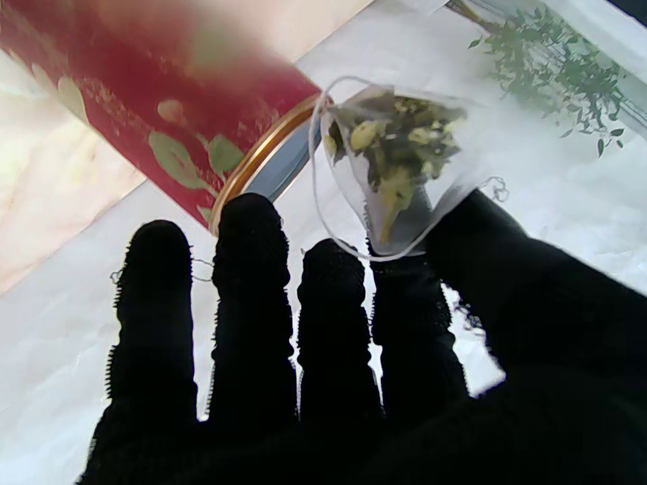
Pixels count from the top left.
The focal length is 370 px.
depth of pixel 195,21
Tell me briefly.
It's roughly 16.4 cm from the lens.

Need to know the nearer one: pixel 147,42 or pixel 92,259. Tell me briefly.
Pixel 147,42 is nearer.

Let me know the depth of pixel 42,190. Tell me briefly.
I'd estimate 31.2 cm.

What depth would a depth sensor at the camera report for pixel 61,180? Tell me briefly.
32.3 cm, roughly.

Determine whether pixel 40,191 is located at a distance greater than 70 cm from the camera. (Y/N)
N

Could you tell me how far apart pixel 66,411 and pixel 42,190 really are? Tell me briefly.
Best guess: 21.2 cm.

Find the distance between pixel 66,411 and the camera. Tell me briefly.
I'd say 34.5 cm.

